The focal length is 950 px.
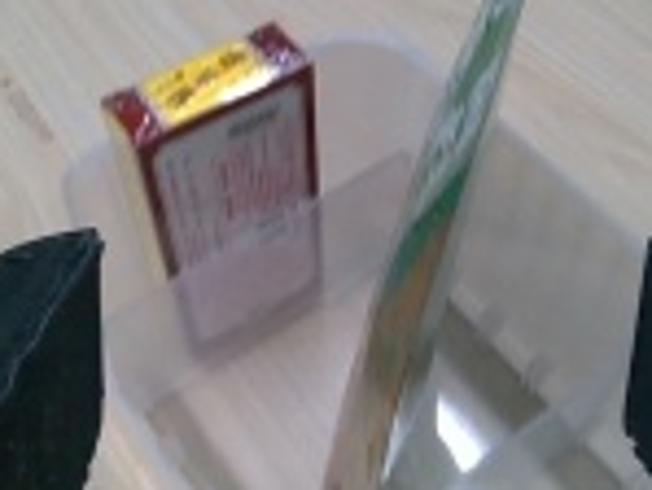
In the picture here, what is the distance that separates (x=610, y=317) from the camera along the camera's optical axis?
29.9 centimetres

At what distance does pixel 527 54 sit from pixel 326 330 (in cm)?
17.9

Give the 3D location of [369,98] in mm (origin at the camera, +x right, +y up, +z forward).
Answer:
(16, 54, 349)

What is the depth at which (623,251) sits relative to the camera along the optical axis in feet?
0.93

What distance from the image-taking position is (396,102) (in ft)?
1.13

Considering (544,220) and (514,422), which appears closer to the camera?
(544,220)

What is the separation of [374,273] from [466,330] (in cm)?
4.3

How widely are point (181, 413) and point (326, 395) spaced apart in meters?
0.05

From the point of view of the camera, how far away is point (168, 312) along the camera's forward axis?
12.53 inches

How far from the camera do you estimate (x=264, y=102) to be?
0.904 feet

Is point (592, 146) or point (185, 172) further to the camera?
point (592, 146)

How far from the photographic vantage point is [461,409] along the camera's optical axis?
35.0 cm

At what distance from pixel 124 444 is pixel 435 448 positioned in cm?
11.1

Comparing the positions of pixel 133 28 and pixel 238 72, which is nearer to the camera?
pixel 238 72

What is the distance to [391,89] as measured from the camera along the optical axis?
0.34 meters

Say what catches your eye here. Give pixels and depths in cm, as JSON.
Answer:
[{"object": "red box", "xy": [220, 177], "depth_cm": 28.7}]

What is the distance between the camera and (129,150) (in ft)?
0.87

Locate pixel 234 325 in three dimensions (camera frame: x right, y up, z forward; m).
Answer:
(-0.034, -0.030, 0.348)
